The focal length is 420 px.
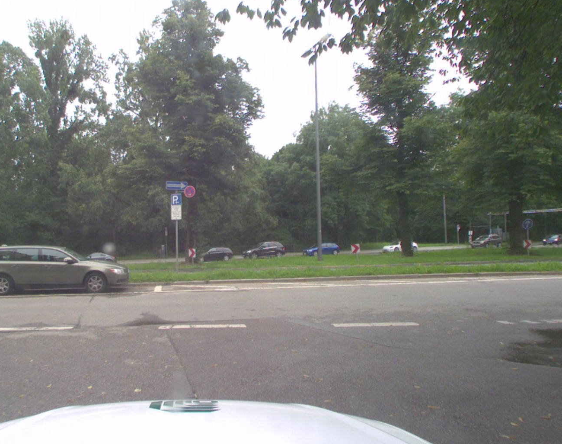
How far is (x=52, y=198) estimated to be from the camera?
4458 cm

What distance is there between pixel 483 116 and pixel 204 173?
21.4m

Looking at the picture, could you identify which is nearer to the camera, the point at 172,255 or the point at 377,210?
the point at 172,255

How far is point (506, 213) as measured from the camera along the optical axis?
3611 centimetres

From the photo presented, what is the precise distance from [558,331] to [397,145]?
85.0ft

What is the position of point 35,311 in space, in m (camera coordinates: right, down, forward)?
(-5.77, 2.08, 8.79)

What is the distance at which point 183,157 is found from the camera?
2384 cm

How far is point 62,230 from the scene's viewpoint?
45045mm

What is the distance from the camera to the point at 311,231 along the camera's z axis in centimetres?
6044

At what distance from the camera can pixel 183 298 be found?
11.2 m

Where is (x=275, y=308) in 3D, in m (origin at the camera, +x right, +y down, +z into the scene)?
(-0.20, 1.95, 9.77)

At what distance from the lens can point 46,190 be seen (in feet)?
144

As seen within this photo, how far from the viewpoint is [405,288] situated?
14025 mm

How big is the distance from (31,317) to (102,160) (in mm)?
51556

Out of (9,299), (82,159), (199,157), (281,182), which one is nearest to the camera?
(9,299)

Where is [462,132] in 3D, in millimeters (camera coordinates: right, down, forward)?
(2176, -1107, 6088)

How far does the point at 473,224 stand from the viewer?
8638 centimetres

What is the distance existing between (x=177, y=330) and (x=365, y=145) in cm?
2750

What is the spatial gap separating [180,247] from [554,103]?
160 ft

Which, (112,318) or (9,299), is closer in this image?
(112,318)

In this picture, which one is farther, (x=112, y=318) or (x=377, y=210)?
(x=377, y=210)

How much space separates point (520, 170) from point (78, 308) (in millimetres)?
29964

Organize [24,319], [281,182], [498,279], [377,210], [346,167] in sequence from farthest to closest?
1. [377,210]
2. [281,182]
3. [346,167]
4. [498,279]
5. [24,319]
